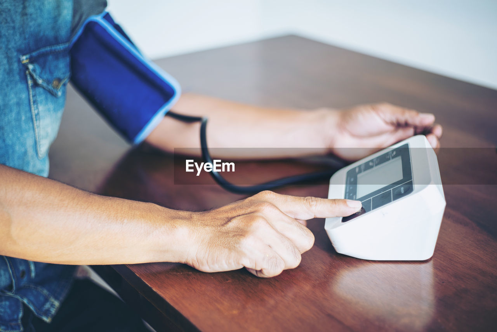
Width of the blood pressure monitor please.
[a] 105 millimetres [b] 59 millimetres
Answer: [a] 105 millimetres
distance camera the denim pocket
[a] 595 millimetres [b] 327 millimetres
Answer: [a] 595 millimetres
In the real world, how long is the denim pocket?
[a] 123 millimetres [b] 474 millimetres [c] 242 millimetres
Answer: [a] 123 millimetres
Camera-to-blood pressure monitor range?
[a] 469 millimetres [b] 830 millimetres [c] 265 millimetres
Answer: [a] 469 millimetres
